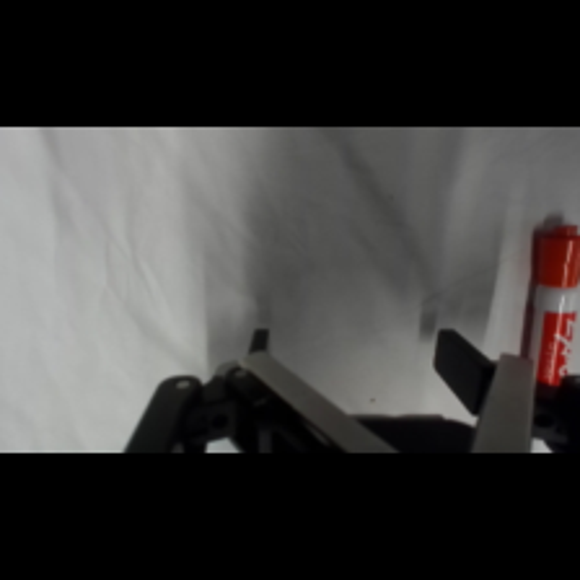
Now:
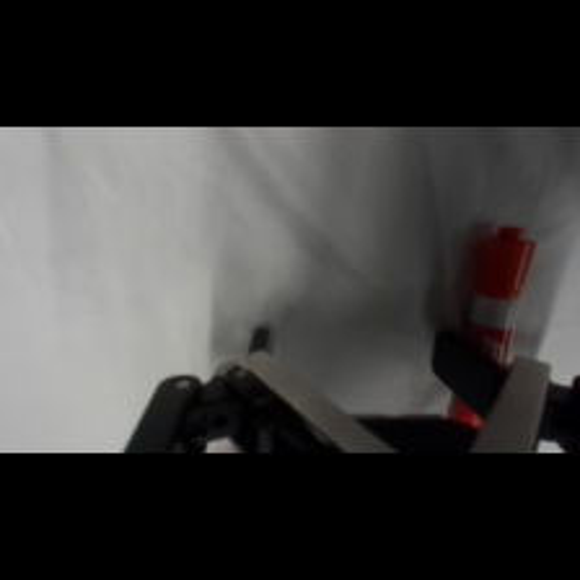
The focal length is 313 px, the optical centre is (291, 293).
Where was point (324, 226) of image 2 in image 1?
[447, 238]
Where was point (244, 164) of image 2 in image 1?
[375, 193]
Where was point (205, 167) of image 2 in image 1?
[340, 199]
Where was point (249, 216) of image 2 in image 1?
[380, 237]
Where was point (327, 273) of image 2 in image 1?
[450, 277]
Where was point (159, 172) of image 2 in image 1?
[298, 208]
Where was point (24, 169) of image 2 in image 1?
[175, 219]
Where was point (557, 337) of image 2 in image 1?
out of view
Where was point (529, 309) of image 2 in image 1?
out of view
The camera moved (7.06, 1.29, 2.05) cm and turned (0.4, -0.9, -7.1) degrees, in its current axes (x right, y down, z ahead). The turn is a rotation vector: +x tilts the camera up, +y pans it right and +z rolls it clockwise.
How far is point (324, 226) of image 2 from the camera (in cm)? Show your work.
Same point in image 1: (447, 238)
Lens distortion: small
Without the rotation = (447, 238) rotated by (-0.4, 0.9, 7.1) degrees = (459, 260)
Disparity in x = 459 - 324 = 135 px
Pixels from centre = 459 - 291 = 168 px
Depth = (focal length * move right - pixels from centre * move ahead) / disparity = (313 * 7.06 - 168 * 2.05) / 135 = (2209.78 - 344.4) / 135 = 1865.38 / 135 = 13.8 cm
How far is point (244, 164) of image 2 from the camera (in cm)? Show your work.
Same point in image 1: (375, 193)
Lens distortion: small
Without the rotation = (375, 193) rotated by (-0.4, 0.9, 7.1) degrees = (392, 206)
Disparity in x = 392 - 244 = 148 px
Pixels from centre = 392 - 291 = 101 px
Depth = (focal length * move right - pixels from centre * move ahead) / disparity = (313 * 7.06 - 101 * 2.05) / 148 = (2209.78 - 207.05) / 148 = 2002.73 / 148 = 13.5 cm
